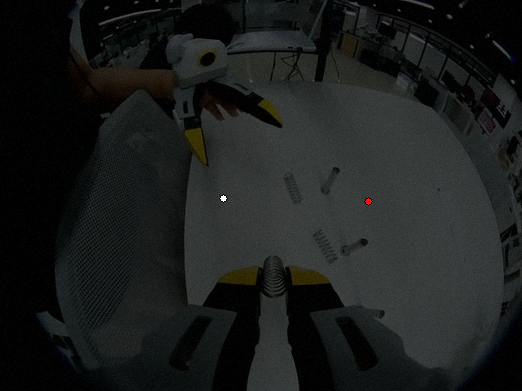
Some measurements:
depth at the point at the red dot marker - 27 cm
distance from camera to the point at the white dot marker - 27 cm
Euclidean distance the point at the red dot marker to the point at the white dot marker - 25 cm
